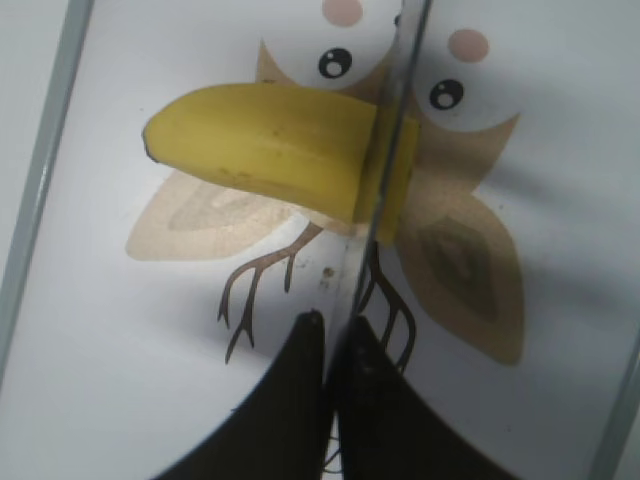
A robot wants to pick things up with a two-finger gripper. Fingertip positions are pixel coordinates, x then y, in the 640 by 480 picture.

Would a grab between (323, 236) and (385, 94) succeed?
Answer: Yes

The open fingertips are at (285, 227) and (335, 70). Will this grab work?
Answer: Yes

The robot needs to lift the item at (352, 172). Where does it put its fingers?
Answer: [[239, 225], [286, 51]]

